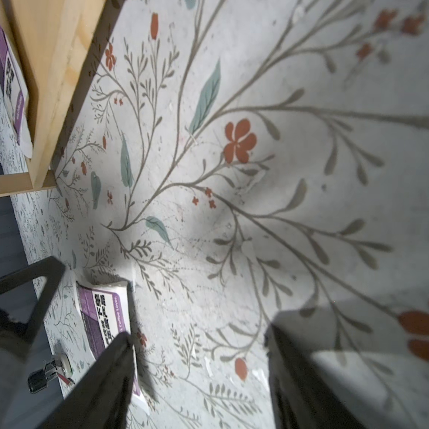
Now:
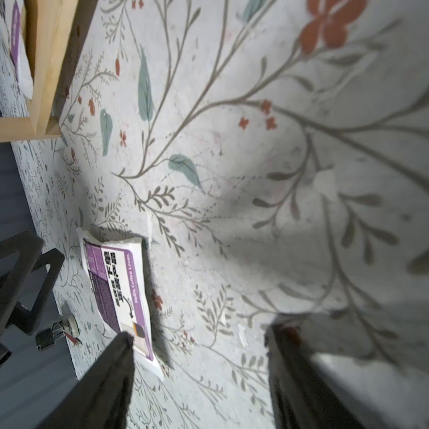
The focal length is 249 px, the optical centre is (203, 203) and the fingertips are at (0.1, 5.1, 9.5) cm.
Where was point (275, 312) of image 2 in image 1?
[228, 346]
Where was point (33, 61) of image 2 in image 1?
[34, 132]
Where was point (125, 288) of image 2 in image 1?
[113, 327]
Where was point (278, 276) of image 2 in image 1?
[228, 316]
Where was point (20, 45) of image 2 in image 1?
[23, 120]
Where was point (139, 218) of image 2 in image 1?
[124, 264]
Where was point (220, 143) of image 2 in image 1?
[181, 212]
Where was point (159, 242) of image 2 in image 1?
[141, 286]
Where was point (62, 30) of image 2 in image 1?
[59, 116]
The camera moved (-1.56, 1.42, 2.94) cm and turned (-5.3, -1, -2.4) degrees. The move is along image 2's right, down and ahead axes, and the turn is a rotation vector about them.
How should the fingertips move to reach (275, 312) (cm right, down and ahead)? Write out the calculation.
In image 1: (228, 346)
Lens distortion: small
Without the rotation = (228, 346) rotated by (5.3, 1, 2.4) degrees = (226, 318)
Shift in x = 226 - 275 = -49 px
Pixels from centre = 226 - 203 = 23 px
Depth = (focal length * move right - pixels from centre * move ahead) / shift = (249 * (-1.56) - 23 * 2.94) / (-49) = (-388.44 - 67.62) / (-49) = -456.06 / (-49) = 9.3 cm
Right of the camera: about 2.7 cm
Down from the camera: about 3.8 cm
From the fingertips = (right, down, depth) - fingertips = (2.7, 3.8, 9.3) - (0.1, 5.1, 9.5) = (2.6, -1.3, -0.2) cm
If I closed now, would that point be between the fingertips? maybe
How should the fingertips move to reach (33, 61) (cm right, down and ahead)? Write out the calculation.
In image 1: (34, 132)
Lens distortion: small, but non-square pixels can throw off triangulation
Depth by eye: about 18.5 cm
Right of the camera: about -12.7 cm
Down from the camera: about -9.8 cm
From the fingertips = (right, down, depth) - fingertips = (-12.7, -9.8, 18.5) - (0.1, 5.1, 9.5) = (-12.8, -14.9, 9.0) cm
If I closed now, would that point be between the fingertips? no
